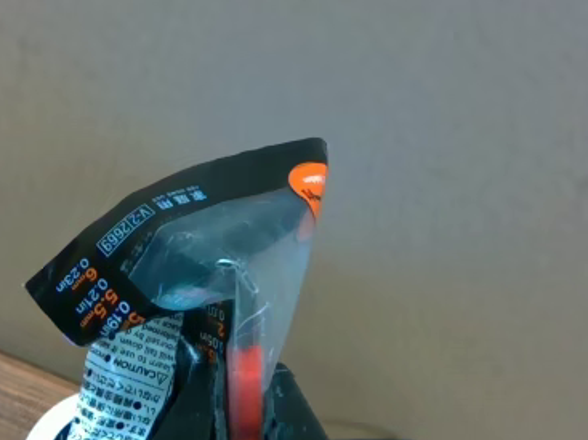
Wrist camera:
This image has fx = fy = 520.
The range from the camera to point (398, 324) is 23.9 centimetres.
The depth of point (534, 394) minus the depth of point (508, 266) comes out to 3.5 centimetres.
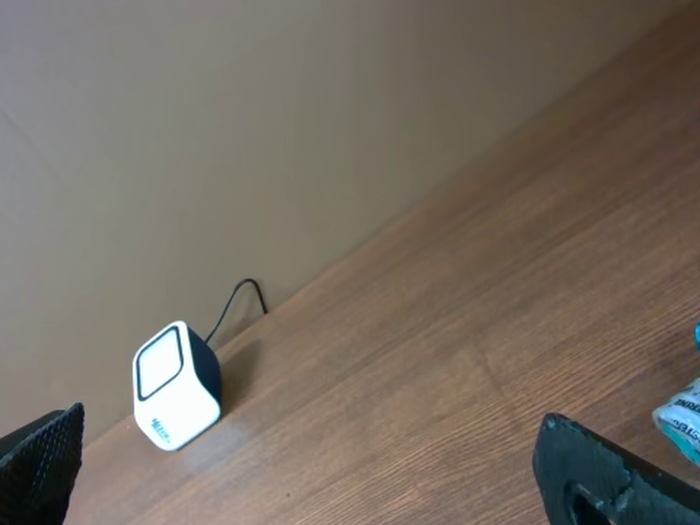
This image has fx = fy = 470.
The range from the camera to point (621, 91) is 52.1 centimetres.
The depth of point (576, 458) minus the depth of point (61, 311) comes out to -52.7 centimetres.
